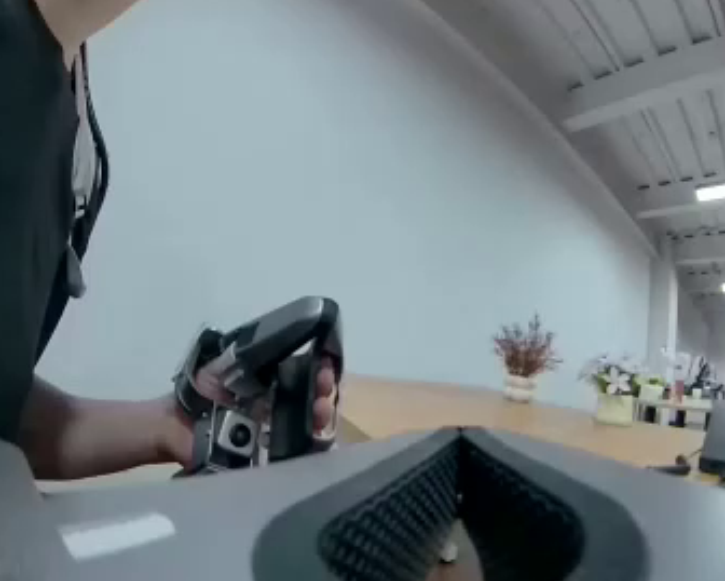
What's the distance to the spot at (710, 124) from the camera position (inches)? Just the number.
56.8
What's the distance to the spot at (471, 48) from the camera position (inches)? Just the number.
62.1
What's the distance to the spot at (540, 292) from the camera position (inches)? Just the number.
76.8
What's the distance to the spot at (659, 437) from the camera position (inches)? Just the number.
18.5
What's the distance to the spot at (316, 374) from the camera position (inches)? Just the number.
9.7
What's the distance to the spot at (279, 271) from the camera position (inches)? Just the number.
49.9
